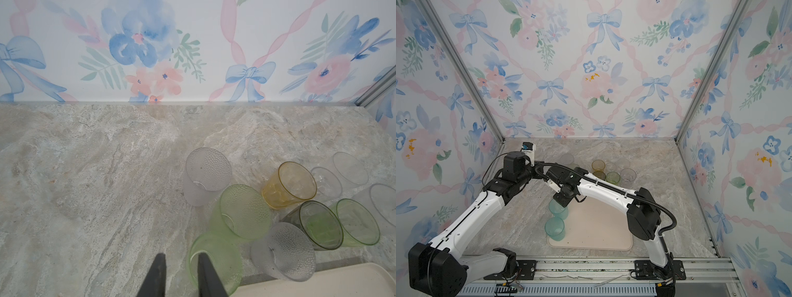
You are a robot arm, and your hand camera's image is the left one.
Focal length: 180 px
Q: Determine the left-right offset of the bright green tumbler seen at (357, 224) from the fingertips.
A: Right: 32.8 cm
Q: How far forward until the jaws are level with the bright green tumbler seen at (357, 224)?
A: 18.0 cm
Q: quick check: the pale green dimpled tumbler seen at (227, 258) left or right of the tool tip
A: Right
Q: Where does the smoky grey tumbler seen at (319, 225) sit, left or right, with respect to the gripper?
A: Right
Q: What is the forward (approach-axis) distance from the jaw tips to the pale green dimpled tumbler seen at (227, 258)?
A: 9.6 cm
